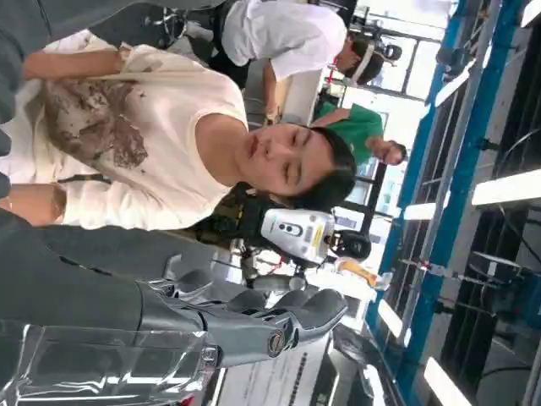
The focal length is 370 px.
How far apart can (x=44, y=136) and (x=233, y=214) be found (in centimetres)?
131.0

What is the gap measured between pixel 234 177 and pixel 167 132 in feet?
0.57

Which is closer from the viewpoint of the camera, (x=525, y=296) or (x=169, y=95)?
(x=169, y=95)

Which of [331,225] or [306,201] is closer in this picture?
[306,201]

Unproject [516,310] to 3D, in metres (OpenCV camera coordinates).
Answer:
(1.145, 0.502, 1.728)

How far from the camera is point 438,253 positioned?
139.82 inches

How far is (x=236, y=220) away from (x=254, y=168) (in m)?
1.38

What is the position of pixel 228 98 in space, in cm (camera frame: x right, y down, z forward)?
(-9.8, -24.3, 84.8)

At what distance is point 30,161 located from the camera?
843 mm

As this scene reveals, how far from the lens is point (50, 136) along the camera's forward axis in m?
0.83

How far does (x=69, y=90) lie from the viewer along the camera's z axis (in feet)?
2.63

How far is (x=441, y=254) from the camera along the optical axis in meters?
3.55

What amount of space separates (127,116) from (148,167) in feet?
0.40

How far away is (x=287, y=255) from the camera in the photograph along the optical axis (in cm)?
207.2

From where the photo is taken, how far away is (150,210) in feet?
2.64

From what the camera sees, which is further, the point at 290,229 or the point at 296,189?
the point at 290,229

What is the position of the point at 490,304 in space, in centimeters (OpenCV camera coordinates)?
(112.0, 51.6, 188.9)

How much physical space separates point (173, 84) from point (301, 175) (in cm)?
36.6

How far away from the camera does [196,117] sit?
0.80m

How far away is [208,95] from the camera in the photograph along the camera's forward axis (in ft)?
2.72

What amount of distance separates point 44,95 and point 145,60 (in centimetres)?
24.6
